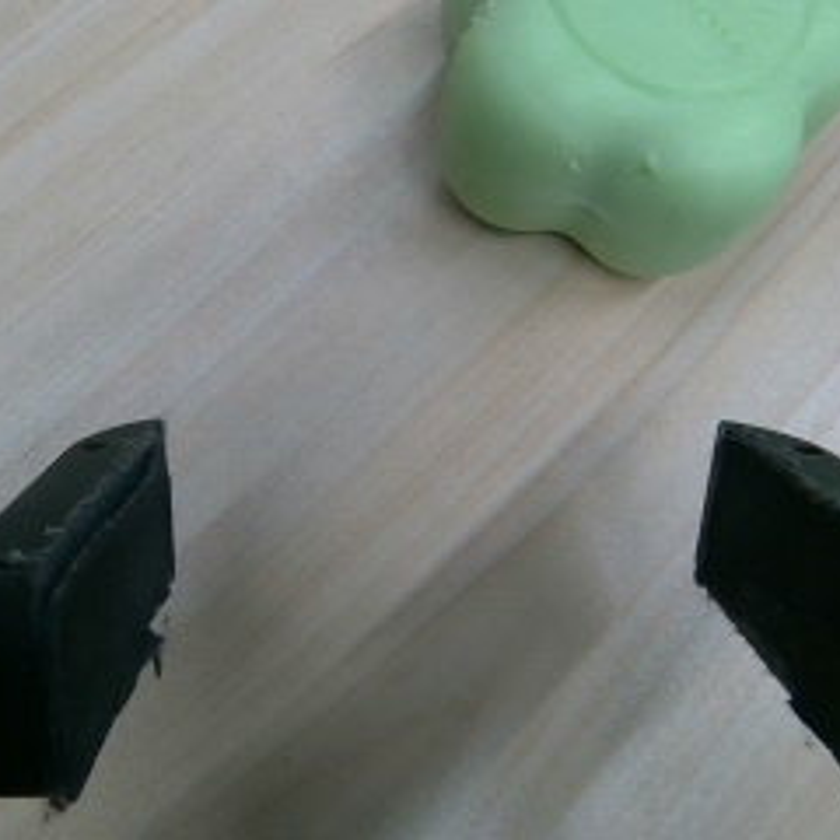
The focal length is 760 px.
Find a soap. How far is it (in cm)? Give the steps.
Location: (652, 113)
Edges: (439, 140), (806, 140)
Size in the image = 806 - 439 = 367 px
True size ≈ 5.2 cm
Distance from the camera = focal length · true size / size in the image = 760 · 5.2 / 367 = 10.8 cm
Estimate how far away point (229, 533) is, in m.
0.121
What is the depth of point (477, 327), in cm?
13.2
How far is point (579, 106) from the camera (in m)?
0.102
